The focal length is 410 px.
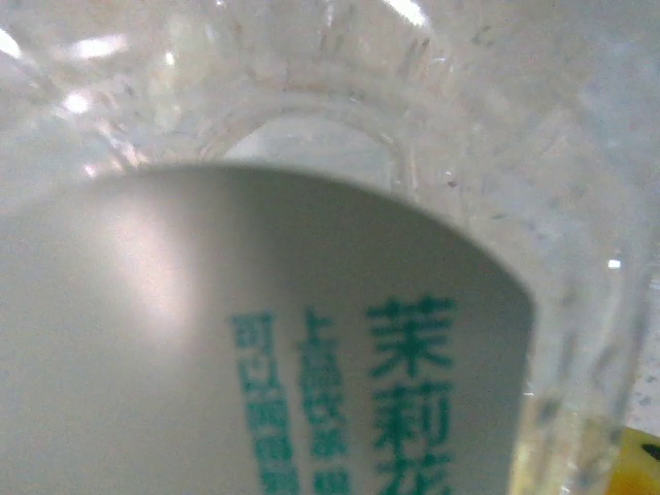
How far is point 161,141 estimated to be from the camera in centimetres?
9.5

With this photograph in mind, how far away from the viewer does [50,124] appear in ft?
0.306

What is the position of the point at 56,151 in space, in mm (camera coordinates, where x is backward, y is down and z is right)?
(-95, -24, -66)

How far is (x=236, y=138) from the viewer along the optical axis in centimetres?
9.5

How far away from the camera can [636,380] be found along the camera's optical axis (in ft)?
0.391

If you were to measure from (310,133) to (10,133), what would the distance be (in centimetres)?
7.1

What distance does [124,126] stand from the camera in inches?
3.69

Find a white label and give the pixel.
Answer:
[309,340]

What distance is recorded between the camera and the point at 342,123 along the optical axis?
0.095 metres

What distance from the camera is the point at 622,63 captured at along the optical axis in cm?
9.1

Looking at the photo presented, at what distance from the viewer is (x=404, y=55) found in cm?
9.0

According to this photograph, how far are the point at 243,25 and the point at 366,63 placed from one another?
1.11 inches

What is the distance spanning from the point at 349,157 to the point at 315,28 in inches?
1.14

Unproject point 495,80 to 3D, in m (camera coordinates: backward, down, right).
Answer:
(-0.092, -0.039, 0.038)

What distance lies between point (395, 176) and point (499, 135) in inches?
1.04

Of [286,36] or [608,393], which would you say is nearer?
[286,36]

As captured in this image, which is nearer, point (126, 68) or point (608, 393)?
point (126, 68)
